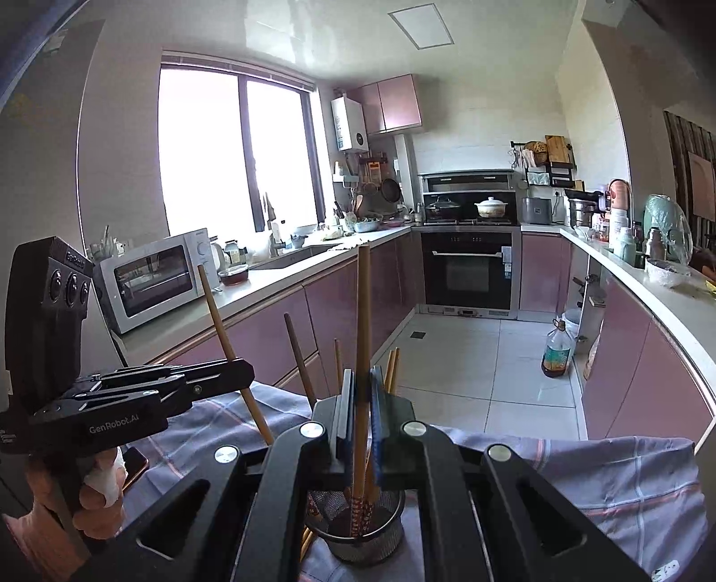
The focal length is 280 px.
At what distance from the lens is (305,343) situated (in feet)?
3.72

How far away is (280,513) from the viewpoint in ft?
0.15

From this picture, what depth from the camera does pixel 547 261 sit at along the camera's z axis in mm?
1724

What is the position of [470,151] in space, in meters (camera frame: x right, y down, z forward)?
(1.038, -1.489, 2.119)

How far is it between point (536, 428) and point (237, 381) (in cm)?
138.9

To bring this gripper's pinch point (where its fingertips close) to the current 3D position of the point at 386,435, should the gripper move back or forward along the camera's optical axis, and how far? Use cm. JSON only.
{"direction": "back", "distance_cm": 5.4}

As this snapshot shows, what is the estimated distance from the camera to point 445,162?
2285 millimetres

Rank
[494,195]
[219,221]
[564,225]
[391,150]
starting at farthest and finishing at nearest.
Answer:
[391,150], [494,195], [564,225], [219,221]

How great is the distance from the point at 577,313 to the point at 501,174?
1414 mm

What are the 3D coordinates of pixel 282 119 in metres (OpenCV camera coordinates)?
(-0.605, -1.478, 1.698)

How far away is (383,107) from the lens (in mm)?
2062

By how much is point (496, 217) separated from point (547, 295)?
0.76 metres

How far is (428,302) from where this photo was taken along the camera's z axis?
2.39m

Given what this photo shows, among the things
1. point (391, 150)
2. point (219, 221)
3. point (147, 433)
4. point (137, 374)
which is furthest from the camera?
point (391, 150)

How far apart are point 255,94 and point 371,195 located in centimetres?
143.8

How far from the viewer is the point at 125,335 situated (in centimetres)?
65.1

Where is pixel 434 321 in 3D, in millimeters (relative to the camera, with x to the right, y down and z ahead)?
(629, 102, 2272)

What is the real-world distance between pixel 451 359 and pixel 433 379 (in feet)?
0.81

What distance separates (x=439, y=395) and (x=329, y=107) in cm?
242.2

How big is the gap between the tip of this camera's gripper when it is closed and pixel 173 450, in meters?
0.42

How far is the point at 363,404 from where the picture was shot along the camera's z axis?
0.370 ft

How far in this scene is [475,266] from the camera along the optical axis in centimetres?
205.4

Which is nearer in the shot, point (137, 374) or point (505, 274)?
point (137, 374)

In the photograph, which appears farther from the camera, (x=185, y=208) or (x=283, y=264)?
(x=283, y=264)

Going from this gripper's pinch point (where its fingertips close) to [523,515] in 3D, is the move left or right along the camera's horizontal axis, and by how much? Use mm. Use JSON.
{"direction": "right", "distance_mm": 36}

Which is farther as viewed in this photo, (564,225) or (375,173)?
(375,173)

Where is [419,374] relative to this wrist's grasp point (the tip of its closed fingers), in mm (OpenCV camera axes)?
(370, 362, 1515)
